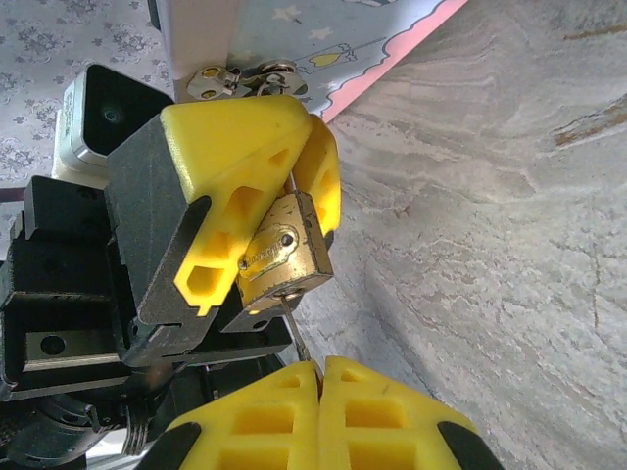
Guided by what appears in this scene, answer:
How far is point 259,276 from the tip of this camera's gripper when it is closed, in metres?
0.030

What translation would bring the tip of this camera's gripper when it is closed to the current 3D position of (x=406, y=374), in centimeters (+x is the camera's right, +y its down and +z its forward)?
(4.1, 2.9, 8.2)

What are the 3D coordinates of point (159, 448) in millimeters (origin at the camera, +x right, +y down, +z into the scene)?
(-24, 33, 58)

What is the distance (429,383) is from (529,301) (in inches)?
2.72

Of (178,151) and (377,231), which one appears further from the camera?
(377,231)

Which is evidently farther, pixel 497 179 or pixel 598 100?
pixel 497 179

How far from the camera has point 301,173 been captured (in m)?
0.107

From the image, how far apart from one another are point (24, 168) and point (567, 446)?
2.396ft

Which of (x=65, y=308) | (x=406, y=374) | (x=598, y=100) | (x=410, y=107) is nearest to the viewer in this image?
(x=598, y=100)

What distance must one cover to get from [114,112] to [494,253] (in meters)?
0.154

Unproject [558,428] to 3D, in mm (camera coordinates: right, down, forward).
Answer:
(67, 53, 104)

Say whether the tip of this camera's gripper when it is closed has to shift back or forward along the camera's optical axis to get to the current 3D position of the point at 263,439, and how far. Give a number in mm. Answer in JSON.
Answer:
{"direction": "back", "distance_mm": 34}

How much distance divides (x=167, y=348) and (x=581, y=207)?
0.112 m

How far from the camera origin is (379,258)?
0.180 m

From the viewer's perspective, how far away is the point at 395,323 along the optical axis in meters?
0.176

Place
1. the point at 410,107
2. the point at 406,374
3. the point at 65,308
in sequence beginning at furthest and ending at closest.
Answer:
the point at 406,374, the point at 410,107, the point at 65,308

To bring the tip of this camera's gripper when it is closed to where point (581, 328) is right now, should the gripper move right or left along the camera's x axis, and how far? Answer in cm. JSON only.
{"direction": "right", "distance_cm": 6.5}

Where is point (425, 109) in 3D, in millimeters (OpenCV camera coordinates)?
(38, -44, 133)

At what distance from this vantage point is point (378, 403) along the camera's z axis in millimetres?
71

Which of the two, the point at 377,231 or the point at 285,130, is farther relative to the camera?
the point at 377,231

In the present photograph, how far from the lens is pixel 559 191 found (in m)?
0.093

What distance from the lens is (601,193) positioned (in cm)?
8.4

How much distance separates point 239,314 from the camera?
0.384 feet

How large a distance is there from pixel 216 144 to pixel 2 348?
76mm

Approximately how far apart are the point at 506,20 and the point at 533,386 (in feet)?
0.332

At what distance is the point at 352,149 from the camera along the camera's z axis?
0.611 ft

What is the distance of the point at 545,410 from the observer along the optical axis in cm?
10.7
